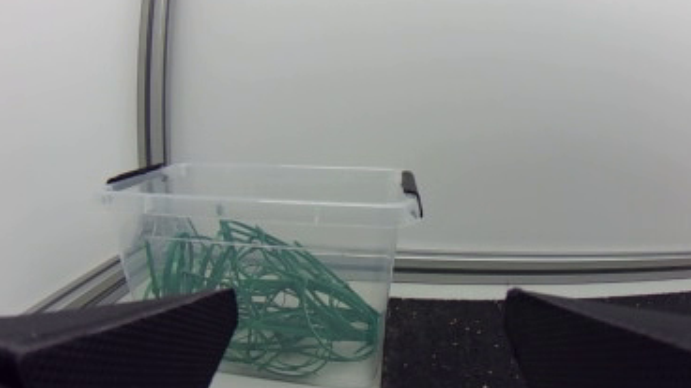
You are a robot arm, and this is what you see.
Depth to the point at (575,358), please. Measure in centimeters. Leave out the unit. 6.9
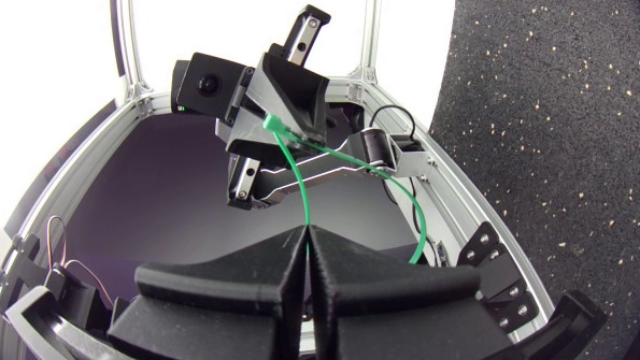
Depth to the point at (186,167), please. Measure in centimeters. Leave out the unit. 77.9
